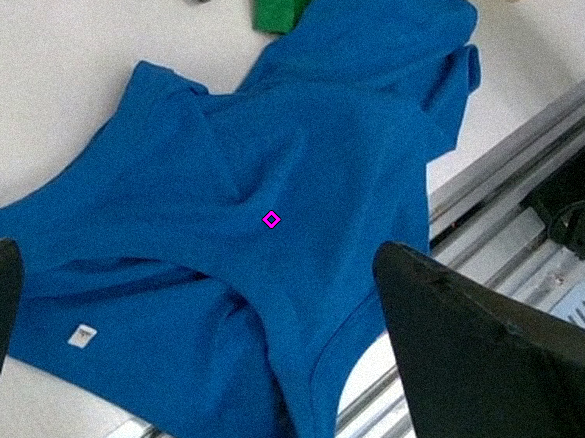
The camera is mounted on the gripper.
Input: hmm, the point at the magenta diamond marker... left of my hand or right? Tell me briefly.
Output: Easy: right.
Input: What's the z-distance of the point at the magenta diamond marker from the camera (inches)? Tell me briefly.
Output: Looks like 16.1 inches.
